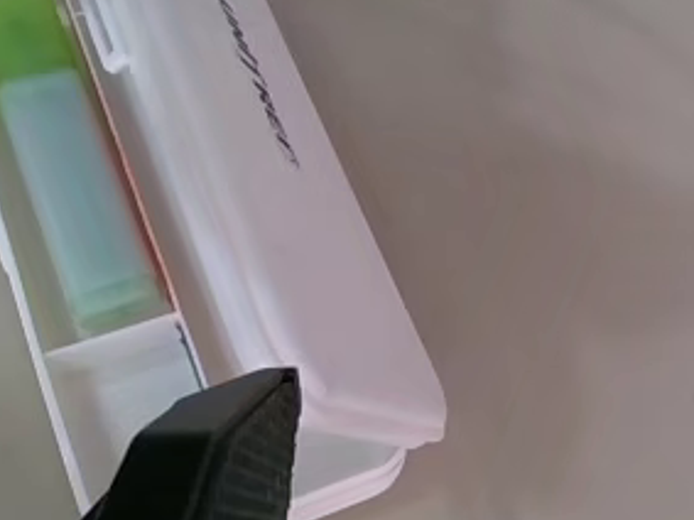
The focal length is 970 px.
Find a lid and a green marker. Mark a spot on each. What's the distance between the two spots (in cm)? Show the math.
Lid: pixel (231, 187), depth ≈ 20.1 cm
Green marker: pixel (74, 185), depth ≈ 29.2 cm
Gap in the image plane ≈ 7.0 cm
Depth gap = 29.2 − 20.1 = 9.1 cm
Straight-line distance = √(gap in the image plane² + depth gap²) = √(7.0² + 9.1²) = 11.5 cm
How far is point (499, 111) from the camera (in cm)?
34.3
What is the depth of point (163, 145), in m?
0.210
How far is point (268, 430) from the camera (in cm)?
9.3
